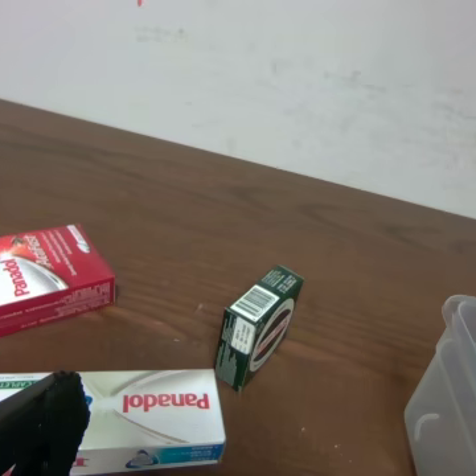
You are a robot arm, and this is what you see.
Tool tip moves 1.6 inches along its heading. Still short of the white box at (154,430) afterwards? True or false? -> true
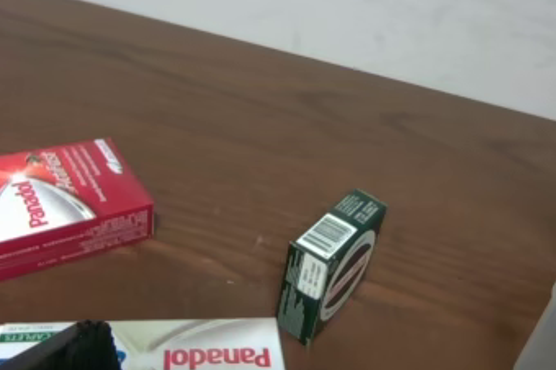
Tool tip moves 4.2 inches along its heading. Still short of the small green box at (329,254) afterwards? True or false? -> true
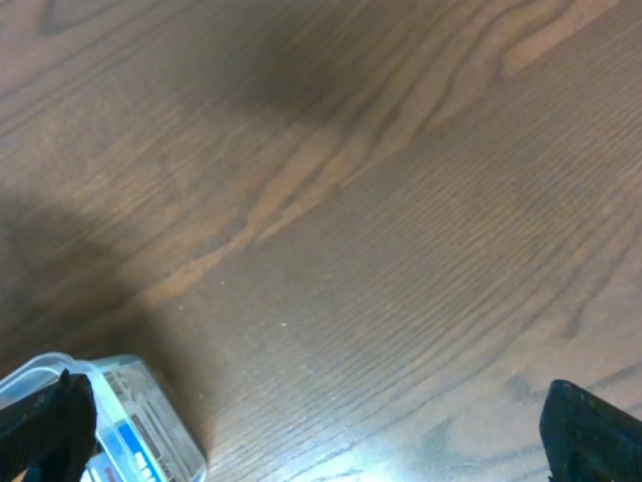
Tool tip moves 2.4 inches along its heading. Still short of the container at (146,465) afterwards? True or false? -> true
